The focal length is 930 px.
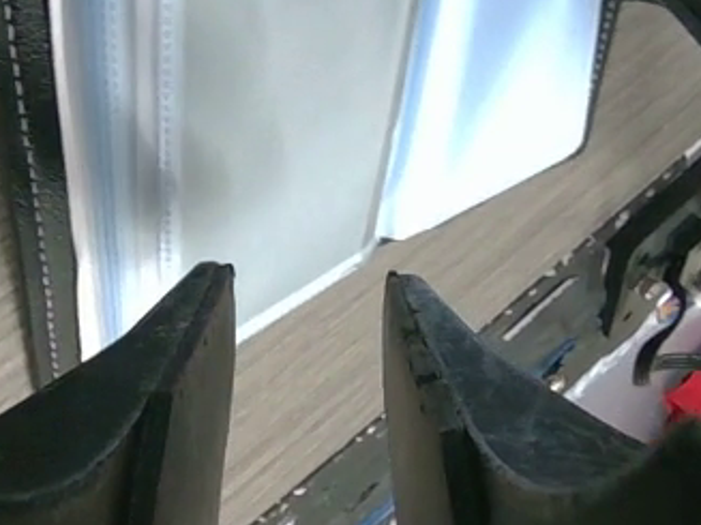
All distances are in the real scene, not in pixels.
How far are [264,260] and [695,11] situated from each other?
10.6cm

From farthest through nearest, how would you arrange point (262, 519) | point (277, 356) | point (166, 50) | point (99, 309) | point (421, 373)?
point (262, 519) > point (277, 356) > point (99, 309) > point (166, 50) > point (421, 373)

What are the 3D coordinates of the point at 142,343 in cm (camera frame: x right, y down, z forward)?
(-2.4, 0.9, 10.7)

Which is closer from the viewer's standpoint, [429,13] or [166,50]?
[166,50]

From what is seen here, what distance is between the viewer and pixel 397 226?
0.210m

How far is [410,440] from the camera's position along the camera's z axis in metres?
0.099

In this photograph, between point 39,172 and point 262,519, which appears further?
point 262,519

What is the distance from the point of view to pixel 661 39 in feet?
0.899

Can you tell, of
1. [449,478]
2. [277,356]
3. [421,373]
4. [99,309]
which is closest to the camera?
[449,478]

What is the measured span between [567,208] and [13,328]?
19.5cm

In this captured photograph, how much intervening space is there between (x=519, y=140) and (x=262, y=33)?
0.337ft

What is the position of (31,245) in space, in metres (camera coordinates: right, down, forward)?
(-0.050, -0.003, 0.144)

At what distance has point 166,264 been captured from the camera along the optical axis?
157 mm

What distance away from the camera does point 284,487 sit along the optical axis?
0.914 feet

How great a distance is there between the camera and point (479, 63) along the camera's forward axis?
0.189 m

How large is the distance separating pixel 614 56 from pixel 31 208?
18.0 centimetres

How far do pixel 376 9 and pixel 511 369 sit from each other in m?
0.076

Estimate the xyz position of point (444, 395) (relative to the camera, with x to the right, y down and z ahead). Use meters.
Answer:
(0.009, 0.013, 0.091)

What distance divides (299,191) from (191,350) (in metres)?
0.070

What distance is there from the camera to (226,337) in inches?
5.22

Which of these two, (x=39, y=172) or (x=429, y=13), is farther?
(x=429, y=13)

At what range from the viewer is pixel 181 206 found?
0.150m

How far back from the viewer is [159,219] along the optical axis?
0.486 feet
